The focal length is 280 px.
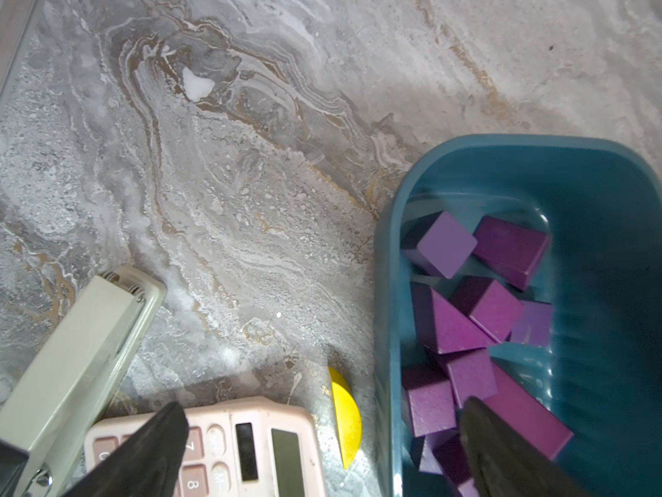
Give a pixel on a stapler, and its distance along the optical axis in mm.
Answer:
[75, 365], 136 mm

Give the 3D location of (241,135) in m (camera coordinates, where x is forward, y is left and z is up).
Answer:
(0.187, 0.060, 0.071)

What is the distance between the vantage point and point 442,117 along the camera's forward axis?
0.681 ft

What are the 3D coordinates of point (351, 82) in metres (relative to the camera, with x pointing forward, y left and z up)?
(0.198, -0.014, 0.109)

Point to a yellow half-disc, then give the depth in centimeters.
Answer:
[346, 418], 17.0 centimeters

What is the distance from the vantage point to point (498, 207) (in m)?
0.212

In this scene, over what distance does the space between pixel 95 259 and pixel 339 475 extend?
0.212 m

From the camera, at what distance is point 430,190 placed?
20.2 cm

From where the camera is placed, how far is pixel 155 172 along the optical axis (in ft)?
0.587

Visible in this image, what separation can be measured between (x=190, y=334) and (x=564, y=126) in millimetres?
311

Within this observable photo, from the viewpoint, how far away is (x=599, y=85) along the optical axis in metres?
0.227

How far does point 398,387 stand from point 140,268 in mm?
169

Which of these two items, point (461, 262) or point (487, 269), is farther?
point (487, 269)

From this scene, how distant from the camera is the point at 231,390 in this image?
0.184m

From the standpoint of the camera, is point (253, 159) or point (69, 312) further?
point (253, 159)

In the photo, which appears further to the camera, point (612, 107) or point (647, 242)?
point (612, 107)

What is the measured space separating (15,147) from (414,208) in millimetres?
259

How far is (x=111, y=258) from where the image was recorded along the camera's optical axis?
0.174 meters

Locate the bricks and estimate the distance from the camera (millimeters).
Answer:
(488, 308), 178 millimeters

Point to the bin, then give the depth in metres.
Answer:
(620,181), 0.165 metres

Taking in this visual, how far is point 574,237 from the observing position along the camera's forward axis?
20.3 centimetres
